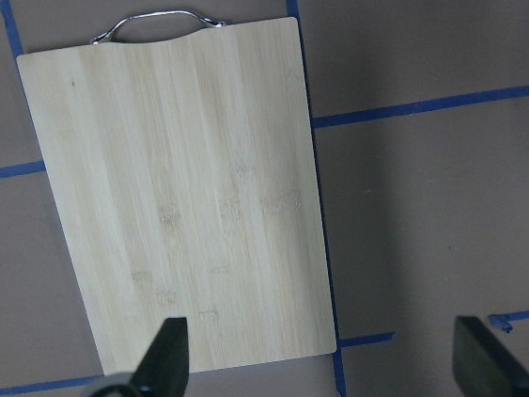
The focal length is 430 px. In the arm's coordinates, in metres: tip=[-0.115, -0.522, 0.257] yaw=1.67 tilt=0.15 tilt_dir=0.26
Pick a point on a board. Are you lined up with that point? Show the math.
Board: pixel (175, 142)
Where the gripper would land: (290, 167)
Offset right in the picture ≈ -0.103 m
Offset up in the picture ≈ 0.024 m
Picture right, in the arm's axes = (cos(yaw), sin(yaw)) = (cos(1.67), sin(1.67)) = (-0.099, 0.995)
Picture up, in the arm's axes = (-sin(yaw), cos(yaw)) = (-0.995, -0.099)
Move = offset right · picture right + offset up · picture up = -0.103 · (-0.099, 0.995) + 0.024 · (-0.995, -0.099) = (-0.014, -0.105) m
Target = tip + move = (-0.115, -0.522) + (-0.014, -0.105) = (-0.129, -0.627) m
Distance to move = √((-0.014)² + (-0.105)²) = 0.106 m
Lined up (within 0.02 m)? 0.106 ≥ 0.02, so no
